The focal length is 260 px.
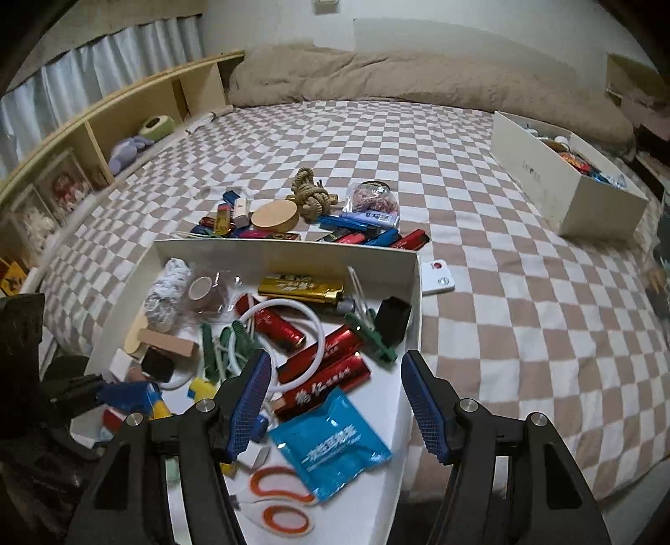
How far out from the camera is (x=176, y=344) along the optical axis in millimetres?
201

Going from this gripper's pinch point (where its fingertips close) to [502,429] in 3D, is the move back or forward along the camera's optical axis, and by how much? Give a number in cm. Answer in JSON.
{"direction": "back", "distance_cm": 6.4}

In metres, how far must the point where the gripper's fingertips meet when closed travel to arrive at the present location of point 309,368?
0.07

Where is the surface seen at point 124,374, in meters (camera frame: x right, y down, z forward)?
(-0.225, 0.091, 0.193)

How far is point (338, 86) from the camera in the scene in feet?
2.65

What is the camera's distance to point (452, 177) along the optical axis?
401 mm

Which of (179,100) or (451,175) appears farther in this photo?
(179,100)

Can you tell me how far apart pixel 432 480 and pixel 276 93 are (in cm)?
123.4

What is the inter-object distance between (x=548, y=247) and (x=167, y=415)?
0.46 meters

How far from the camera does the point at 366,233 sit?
12.24 inches

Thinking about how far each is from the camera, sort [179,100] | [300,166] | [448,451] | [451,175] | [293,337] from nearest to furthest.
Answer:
1. [448,451]
2. [293,337]
3. [451,175]
4. [300,166]
5. [179,100]

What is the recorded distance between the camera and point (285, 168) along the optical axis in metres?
0.47

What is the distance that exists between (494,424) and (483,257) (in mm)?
255

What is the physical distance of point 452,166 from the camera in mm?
428

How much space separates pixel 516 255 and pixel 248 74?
123.4 centimetres

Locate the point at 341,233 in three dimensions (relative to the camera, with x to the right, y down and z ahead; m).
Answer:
(0.005, -0.067, 0.314)

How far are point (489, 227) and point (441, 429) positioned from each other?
320 millimetres

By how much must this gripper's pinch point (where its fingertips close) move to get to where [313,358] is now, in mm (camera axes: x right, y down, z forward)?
(-20, 19, 69)

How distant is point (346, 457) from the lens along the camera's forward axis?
156 millimetres

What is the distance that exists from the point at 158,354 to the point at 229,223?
21.6 centimetres

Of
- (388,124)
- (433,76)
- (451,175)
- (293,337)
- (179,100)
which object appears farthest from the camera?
(179,100)

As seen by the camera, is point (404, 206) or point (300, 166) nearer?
point (404, 206)

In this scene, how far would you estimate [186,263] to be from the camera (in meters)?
0.27

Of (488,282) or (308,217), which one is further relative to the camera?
(308,217)

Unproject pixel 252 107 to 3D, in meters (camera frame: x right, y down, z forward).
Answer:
(-0.375, -0.798, 0.891)

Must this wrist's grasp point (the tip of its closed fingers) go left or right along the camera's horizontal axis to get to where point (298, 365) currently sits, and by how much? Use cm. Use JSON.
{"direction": "left", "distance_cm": 3.2}

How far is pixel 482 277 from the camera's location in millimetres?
253
